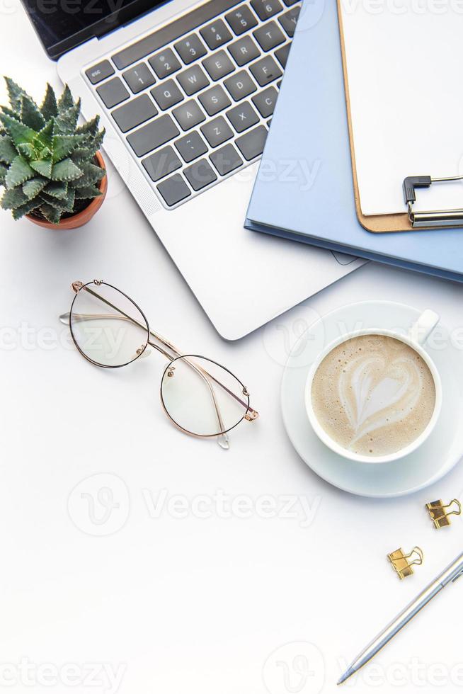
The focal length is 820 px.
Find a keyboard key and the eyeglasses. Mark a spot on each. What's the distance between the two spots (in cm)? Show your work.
Keyboard key: at (153, 135), depth ≈ 53.1 cm
Eyeglasses: at (183, 374), depth ≈ 54.9 cm
Gap in the image plane ≈ 15.6 cm
Depth gap = 54.9 − 53.1 = 1.8 cm
Distance = √(gap in the image plane² + depth gap²) = √(15.6² + 1.8²) = 15.7 cm
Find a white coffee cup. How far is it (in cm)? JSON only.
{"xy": [413, 343], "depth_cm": 50.1}
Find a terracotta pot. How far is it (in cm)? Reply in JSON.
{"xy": [84, 212], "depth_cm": 51.5}
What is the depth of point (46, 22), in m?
0.520
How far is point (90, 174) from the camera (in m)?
0.488
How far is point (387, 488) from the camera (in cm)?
52.5
